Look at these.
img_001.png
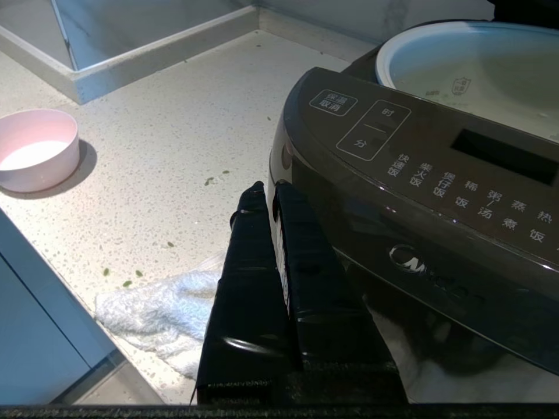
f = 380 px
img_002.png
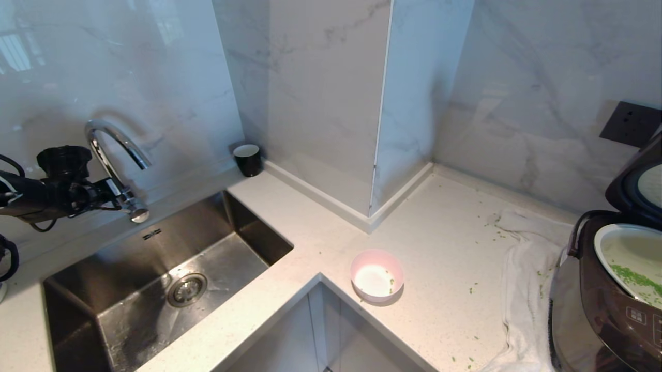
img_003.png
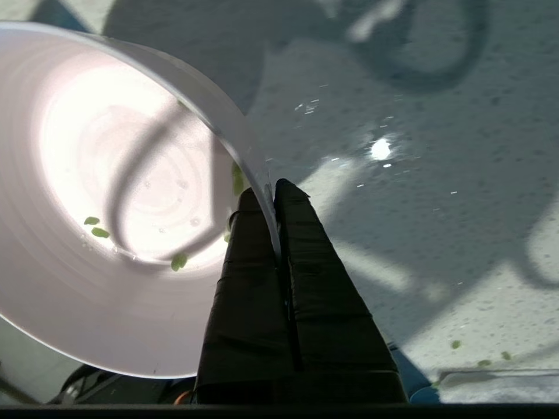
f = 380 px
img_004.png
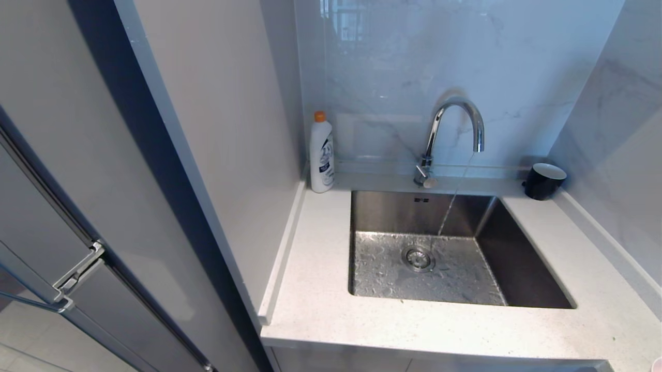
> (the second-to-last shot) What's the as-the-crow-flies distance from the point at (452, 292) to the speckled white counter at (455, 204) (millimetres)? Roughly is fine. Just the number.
59
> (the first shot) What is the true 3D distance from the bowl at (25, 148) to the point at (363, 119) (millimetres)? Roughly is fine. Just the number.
451
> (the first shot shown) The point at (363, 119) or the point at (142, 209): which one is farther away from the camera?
point at (142, 209)
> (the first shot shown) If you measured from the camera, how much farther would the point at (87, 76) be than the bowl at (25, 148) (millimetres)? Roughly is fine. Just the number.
76
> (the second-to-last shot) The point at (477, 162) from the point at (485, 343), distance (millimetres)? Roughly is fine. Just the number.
124
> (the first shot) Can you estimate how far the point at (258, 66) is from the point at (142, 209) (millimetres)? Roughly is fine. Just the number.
375
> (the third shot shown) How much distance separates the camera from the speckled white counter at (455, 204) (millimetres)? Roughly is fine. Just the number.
194
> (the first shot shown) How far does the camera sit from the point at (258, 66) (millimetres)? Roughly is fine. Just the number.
658
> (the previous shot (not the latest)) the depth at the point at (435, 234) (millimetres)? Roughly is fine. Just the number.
204
